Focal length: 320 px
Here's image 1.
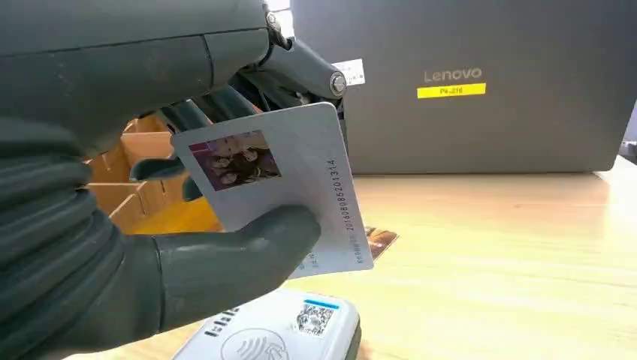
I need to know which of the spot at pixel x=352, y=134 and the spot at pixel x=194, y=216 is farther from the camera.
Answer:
spot at pixel x=352, y=134
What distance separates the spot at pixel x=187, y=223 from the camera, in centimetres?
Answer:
31.7
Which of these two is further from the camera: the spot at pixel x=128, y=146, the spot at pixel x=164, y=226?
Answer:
spot at pixel x=128, y=146
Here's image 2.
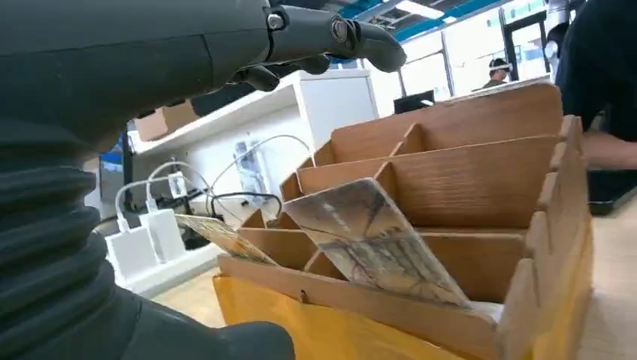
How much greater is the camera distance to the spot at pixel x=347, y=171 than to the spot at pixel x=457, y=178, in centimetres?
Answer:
4.6
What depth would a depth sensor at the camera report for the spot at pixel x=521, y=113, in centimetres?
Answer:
20.7
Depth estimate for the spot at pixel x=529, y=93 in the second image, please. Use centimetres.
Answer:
20.1
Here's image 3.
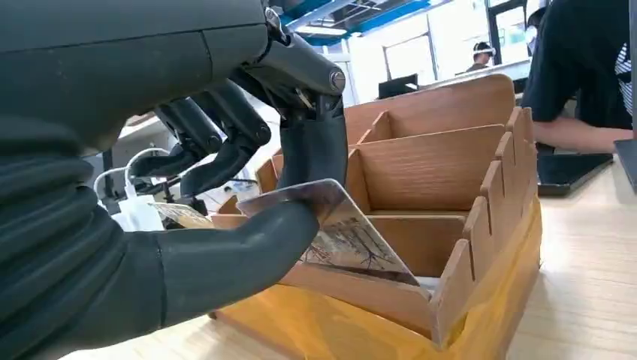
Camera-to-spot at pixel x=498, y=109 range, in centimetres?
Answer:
21.1
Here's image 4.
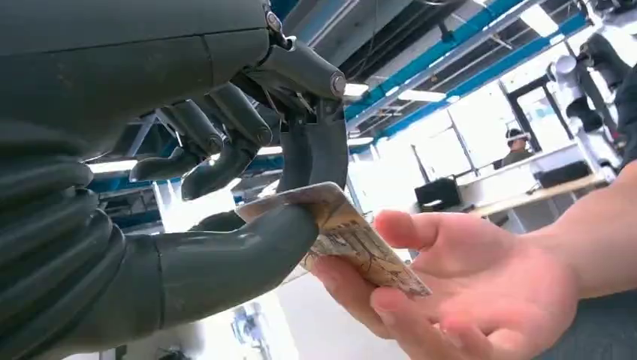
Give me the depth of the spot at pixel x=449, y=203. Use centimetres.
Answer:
274.0
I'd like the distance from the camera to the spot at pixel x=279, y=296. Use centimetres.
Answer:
36.0
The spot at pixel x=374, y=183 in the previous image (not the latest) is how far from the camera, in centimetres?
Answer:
24.9
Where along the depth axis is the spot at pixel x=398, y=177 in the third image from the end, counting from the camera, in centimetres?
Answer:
22.8
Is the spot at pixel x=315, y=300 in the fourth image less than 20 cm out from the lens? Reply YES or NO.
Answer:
NO.
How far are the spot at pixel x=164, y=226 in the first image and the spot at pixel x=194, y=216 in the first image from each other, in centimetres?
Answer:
3.7
